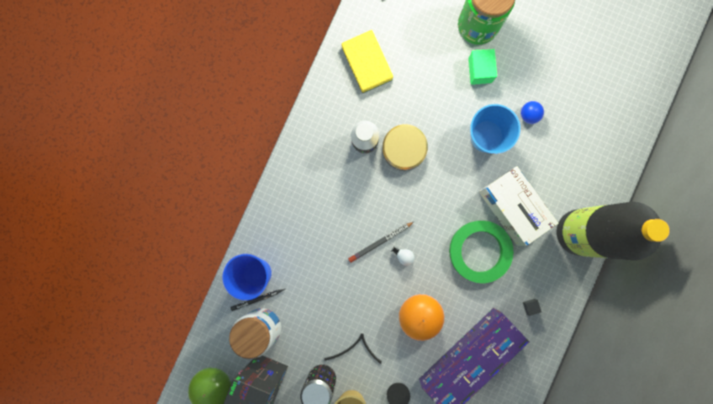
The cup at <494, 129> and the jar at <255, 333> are 57.8 cm apart.
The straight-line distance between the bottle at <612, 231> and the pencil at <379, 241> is 41.4 cm.
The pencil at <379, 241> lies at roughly 113.2 cm from the camera.
